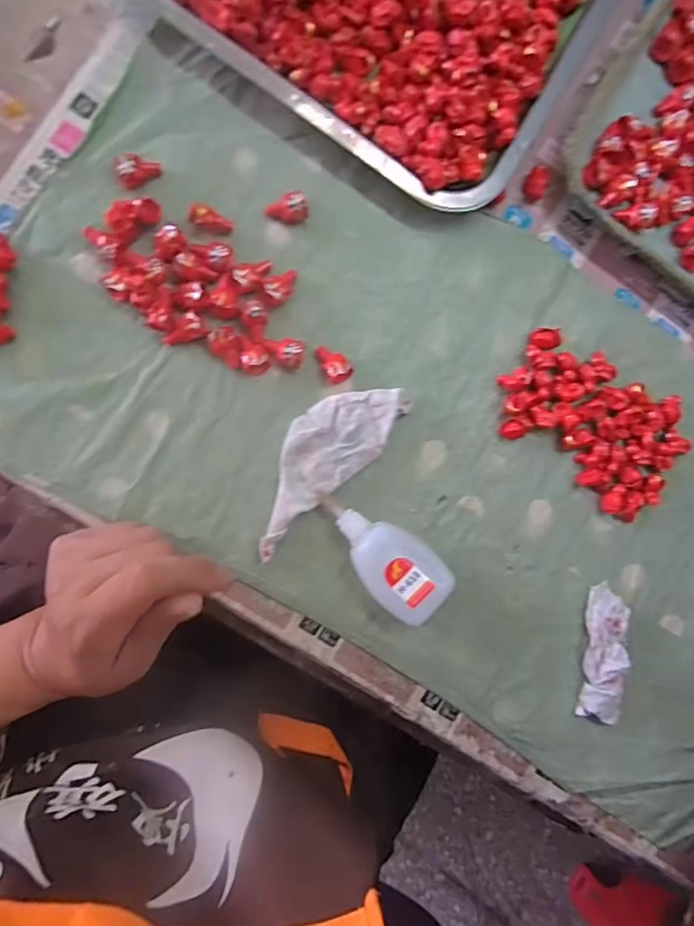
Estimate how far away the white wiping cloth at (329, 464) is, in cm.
32.2
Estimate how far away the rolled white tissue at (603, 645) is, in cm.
33.9
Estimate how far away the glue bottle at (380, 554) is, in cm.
31.8
